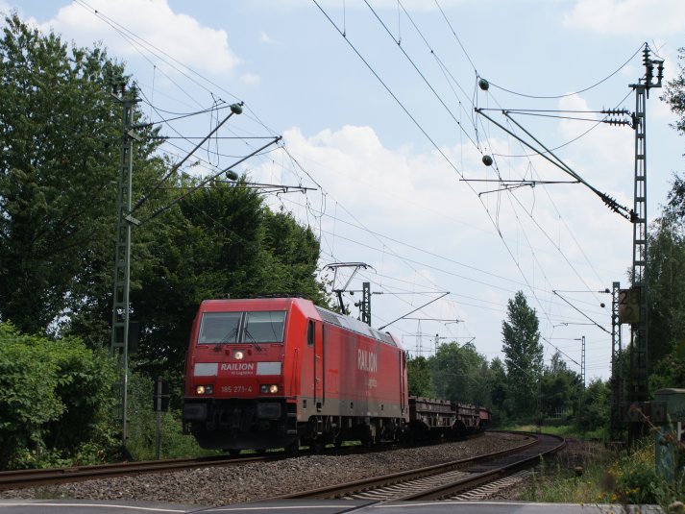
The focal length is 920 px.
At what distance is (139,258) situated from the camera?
37368 millimetres

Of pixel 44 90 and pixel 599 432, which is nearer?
pixel 44 90

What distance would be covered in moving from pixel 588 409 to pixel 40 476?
55.3 meters

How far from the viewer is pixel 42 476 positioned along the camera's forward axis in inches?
564

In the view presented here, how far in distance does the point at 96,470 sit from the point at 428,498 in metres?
6.67

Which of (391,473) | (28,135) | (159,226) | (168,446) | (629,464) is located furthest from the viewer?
(159,226)

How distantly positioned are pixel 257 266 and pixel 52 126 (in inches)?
445

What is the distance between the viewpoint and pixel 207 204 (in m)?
41.8

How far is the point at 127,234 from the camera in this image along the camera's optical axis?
879 inches

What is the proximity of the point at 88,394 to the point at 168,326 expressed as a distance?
1936 centimetres

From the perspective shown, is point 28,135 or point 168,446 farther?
point 28,135

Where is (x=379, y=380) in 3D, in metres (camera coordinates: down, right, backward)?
(3.79, 1.14, -28.12)

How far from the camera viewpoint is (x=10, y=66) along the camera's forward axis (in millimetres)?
35253

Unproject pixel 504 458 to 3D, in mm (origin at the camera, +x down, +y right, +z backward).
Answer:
(5638, 4536, -25725)

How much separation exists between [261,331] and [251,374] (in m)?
0.98

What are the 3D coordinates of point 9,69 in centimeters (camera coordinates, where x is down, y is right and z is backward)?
(-719, -1279, -3522)

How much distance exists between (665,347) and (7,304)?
3853 cm

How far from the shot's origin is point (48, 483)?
13.6 meters

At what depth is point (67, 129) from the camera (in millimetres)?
35326

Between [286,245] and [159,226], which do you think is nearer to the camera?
[159,226]

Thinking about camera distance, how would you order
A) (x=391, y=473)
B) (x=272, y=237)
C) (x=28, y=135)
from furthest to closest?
(x=272, y=237) > (x=28, y=135) > (x=391, y=473)

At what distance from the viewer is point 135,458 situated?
22.2m

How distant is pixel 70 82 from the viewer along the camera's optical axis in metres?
35.8
